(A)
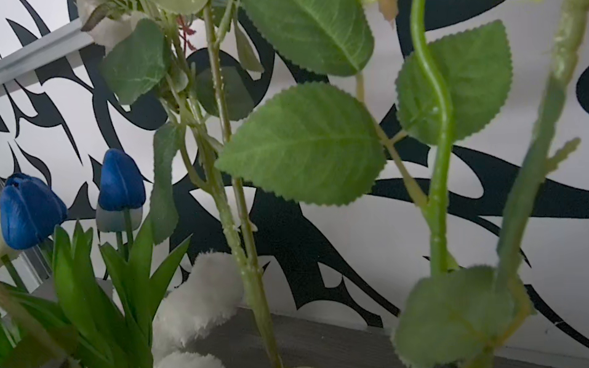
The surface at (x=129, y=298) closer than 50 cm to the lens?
Yes.
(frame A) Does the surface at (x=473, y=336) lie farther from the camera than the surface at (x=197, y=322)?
No.
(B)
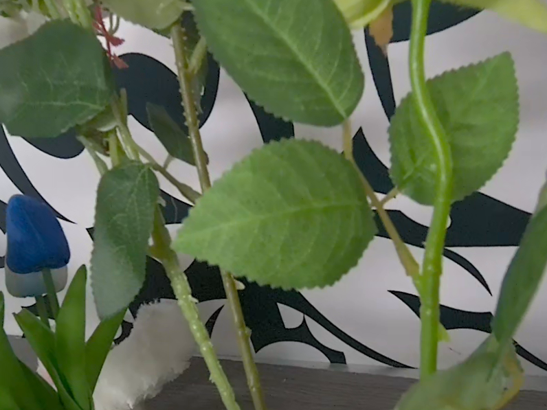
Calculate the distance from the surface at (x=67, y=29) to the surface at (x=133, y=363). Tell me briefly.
Just about 34.2 cm.
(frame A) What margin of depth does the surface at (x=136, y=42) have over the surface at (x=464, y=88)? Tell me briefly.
Close to 6.2 cm.
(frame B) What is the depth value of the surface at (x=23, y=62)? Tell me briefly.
Depth: 18.8 cm.
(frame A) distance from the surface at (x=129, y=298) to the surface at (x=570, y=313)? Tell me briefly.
I get 38.9 cm.
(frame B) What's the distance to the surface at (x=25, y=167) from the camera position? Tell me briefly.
Roughly 56.3 cm from the viewpoint.
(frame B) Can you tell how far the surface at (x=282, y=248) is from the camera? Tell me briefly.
About 10.0 cm.
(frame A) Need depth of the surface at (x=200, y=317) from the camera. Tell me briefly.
It's roughly 46.7 cm from the lens.
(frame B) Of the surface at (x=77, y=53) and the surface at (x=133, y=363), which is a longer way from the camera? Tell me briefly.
Farther: the surface at (x=133, y=363)
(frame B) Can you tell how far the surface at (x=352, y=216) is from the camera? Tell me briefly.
10.9 cm or so.
